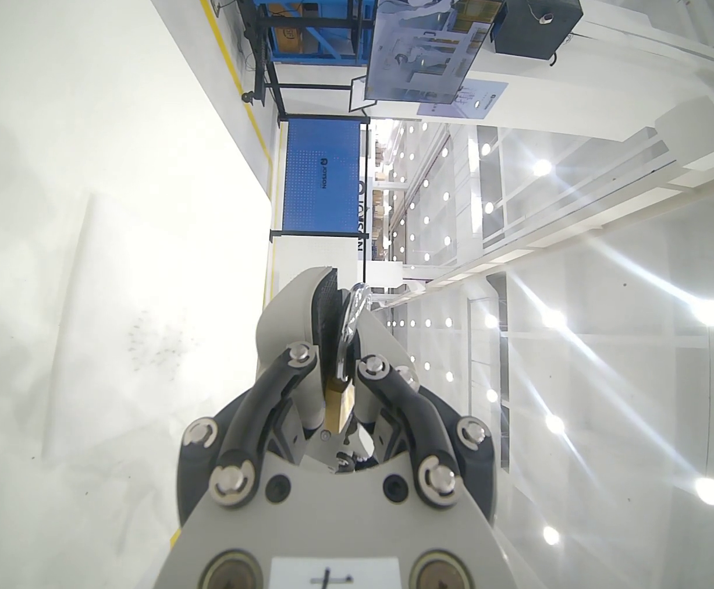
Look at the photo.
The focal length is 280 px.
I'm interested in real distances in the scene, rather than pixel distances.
the point at (347, 11) to the point at (628, 529) dist: 26.5 ft
depth of the point at (503, 296): 25.2 ft
camera-to-point at (347, 11) distance: 6.1 ft
the point at (628, 529) depth value: 14.2 ft
the point at (512, 431) z distance from camera: 21.6 ft
the point at (554, 112) depth from viewpoint: 10.3 ft
